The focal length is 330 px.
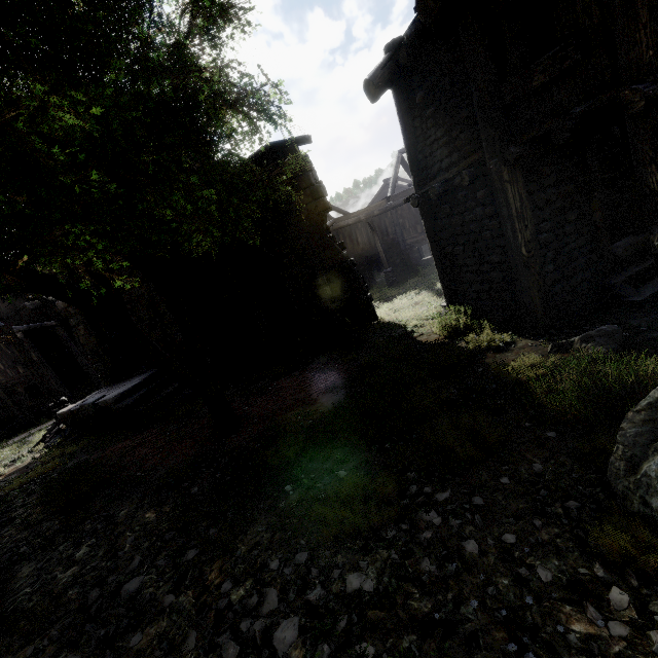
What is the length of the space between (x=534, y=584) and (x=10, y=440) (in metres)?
21.1

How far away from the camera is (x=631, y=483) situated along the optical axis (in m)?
2.65

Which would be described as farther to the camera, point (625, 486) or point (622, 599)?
point (625, 486)

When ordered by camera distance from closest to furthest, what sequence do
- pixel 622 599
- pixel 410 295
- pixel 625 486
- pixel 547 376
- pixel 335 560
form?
1. pixel 622 599
2. pixel 625 486
3. pixel 335 560
4. pixel 547 376
5. pixel 410 295

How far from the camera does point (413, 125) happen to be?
8.17 metres

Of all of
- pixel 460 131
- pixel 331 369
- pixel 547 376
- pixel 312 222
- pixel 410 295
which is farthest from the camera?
pixel 410 295

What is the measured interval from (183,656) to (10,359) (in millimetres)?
24816

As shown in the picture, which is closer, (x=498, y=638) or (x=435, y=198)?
(x=498, y=638)

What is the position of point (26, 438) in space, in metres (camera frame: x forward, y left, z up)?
(14.52, 13.36, -4.83)

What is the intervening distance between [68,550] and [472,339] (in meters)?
7.90

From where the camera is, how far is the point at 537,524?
2.99 m

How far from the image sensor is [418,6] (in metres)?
5.66

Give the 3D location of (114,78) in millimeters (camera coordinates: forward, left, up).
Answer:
(3797, 2474, 2889)

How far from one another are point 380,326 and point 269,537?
9419 millimetres

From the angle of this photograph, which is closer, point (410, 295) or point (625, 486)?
point (625, 486)

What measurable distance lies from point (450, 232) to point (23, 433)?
2122 cm

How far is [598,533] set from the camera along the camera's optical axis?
2.60 metres

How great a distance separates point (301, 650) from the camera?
8.80 feet

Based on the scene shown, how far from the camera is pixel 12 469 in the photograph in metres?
10.3

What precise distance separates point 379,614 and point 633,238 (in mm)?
9059

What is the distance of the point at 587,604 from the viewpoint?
2.32 metres

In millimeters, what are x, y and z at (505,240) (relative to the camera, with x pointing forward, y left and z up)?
(6730, -3607, 1819)

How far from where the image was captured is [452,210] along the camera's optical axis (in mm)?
7938
